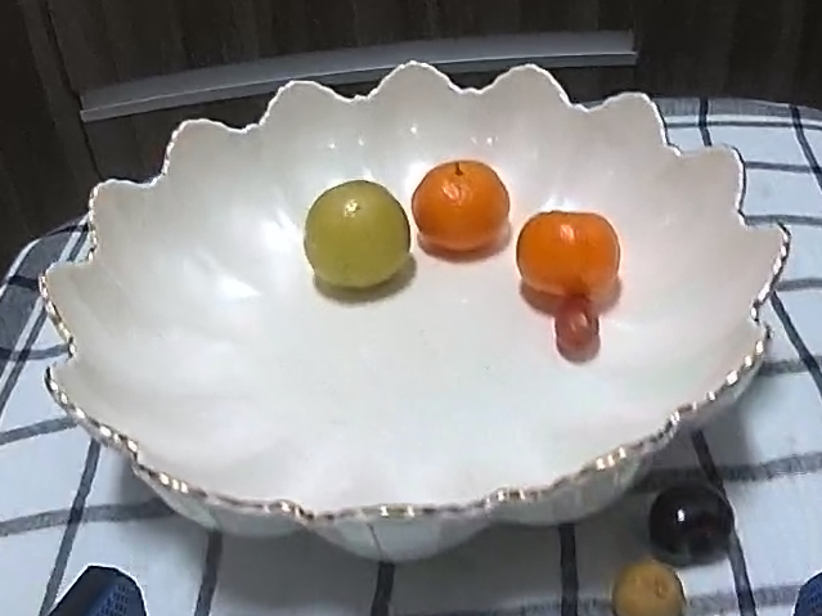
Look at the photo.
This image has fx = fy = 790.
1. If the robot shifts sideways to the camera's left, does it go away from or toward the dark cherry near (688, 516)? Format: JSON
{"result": "away from"}
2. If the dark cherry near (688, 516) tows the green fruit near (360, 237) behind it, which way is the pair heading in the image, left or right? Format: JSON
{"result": "right"}
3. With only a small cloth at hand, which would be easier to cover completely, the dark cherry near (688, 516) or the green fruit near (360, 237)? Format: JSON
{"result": "the dark cherry"}
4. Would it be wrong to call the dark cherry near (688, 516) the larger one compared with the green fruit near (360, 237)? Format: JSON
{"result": "yes"}
